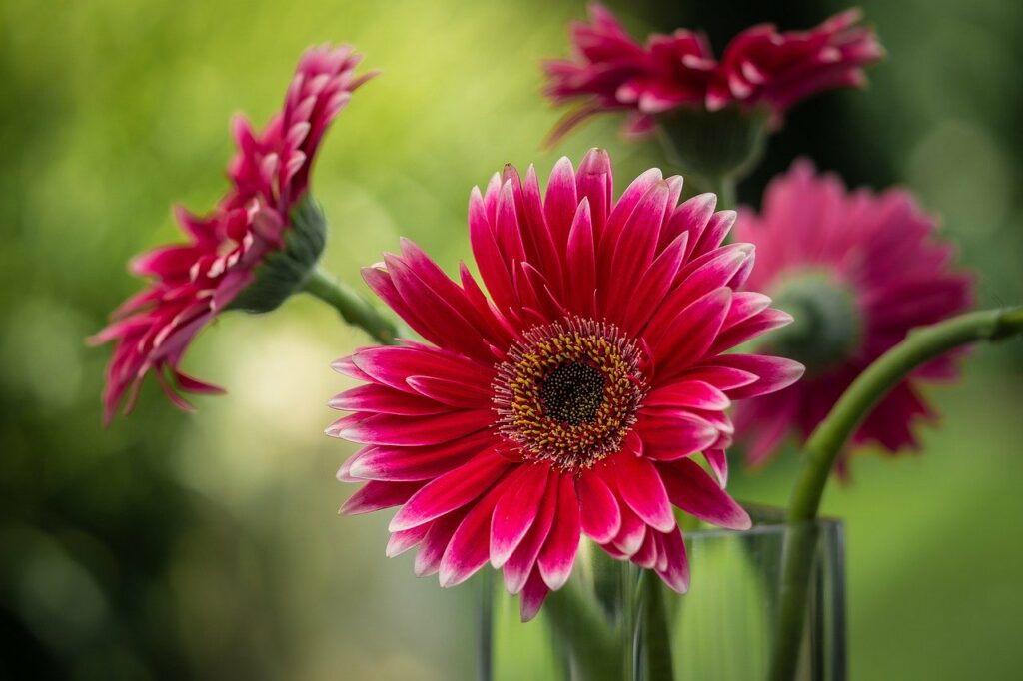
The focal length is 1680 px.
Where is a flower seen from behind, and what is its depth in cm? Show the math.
Pixel: (231, 240)
Edge pixels: (109, 420), (357, 55)
Apparent size = √((357 - 109)² + (420 - 55)²) = 441 px
Real size ≈ 10.1 cm
Distance from the camera = focal length · real size / apparent size = 1680 · 10.1 / 441 = 38.5 cm
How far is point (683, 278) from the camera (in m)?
0.333
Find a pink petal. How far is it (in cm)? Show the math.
Pixel: (411, 428)
Edge pixels: (327, 432), (493, 422)
Apparent size = √((493 - 327)² + (432 - 422)²) = 166 px
Real size ≈ 3.4 cm
Distance from the camera = focal length · real size / apparent size = 1680 · 3.4 / 166 = 34.4 cm
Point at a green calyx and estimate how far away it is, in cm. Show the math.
Pixel: (287, 261)
Edge pixels: (253, 312), (320, 210)
Apparent size = √((320 - 253)² + (312 - 210)²) = 122 px
Real size ≈ 2.8 cm
Distance from the camera = focal length · real size / apparent size = 1680 · 2.8 / 122 = 38.6 cm
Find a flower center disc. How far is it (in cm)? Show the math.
Pixel: (568, 392)
Edge pixels: (513, 443), (626, 338)
Apparent size = √((626 - 513)² + (443 - 338)²) = 154 px
Real size ≈ 3.2 cm
Distance from the camera = focal length · real size / apparent size = 1680 · 3.2 / 154 = 34.9 cm
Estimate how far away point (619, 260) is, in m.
0.337
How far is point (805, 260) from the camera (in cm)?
50.5
